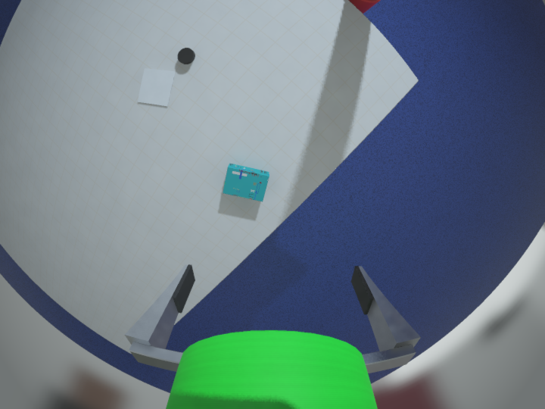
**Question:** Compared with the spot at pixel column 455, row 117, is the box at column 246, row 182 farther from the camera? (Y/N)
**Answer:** N.

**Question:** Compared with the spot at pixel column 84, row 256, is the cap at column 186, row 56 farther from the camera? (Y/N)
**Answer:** N.

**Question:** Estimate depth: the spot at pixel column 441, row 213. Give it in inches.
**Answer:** 62 inches.

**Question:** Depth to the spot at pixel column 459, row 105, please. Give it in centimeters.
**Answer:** 121 centimeters.

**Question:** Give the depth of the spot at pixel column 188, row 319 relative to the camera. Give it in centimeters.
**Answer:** 191 centimeters.

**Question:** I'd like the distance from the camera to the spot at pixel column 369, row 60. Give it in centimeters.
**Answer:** 36 centimeters.

